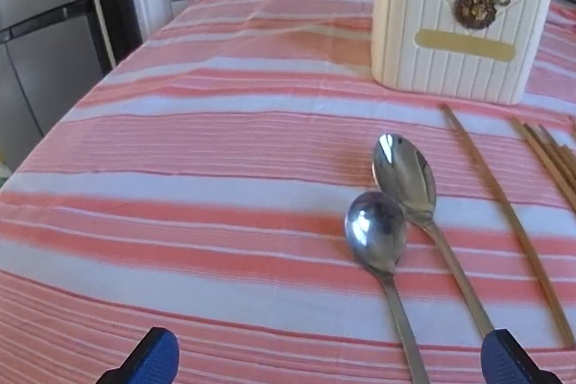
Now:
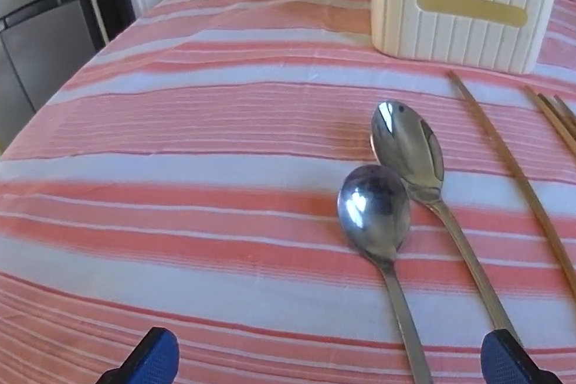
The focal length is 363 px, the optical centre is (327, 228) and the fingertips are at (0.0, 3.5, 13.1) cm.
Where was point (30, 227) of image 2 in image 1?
[54, 237]
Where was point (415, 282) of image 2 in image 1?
[411, 291]
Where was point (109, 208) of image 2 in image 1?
[134, 223]
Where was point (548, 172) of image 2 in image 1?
[529, 196]
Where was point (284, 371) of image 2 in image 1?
[300, 366]
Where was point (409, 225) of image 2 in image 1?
[405, 243]
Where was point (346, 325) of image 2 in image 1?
[352, 327]
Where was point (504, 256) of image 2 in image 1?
[488, 270]
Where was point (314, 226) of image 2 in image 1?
[322, 243]
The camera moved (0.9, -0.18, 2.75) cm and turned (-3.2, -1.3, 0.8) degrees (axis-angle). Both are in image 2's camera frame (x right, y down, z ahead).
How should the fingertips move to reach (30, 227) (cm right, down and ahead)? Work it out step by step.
Same point in image 1: (54, 237)
Lens distortion: too large to triangulate
Depth ≈ 18.3 cm
Right of the camera ≈ -19.9 cm
Down from the camera ≈ -0.1 cm
Offset = (right, down, depth) - fingertips = (-19.9, -0.1, 18.3) - (0.0, 3.5, 13.1) = (-19.9, -3.6, 5.2) cm
Is that point where the fingertips would close? no
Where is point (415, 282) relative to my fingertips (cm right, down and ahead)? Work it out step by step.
Same point in image 1: (411, 291)
Lens distortion: too large to triangulate
Depth ≈ 16.0 cm
Right of the camera = (x - centre x) * depth / focal length = (415 - 327) * 16.0 / 363 = 3.9 cm
Down from the camera = (y - centre y) * depth / focal length = (282 - 228) * 16.0 / 363 = 2.4 cm
Offset = (right, down, depth) - fingertips = (3.9, 2.4, 16.0) - (0.0, 3.5, 13.1) = (3.9, -1.1, 2.9) cm
Is that point where the fingertips would close? no
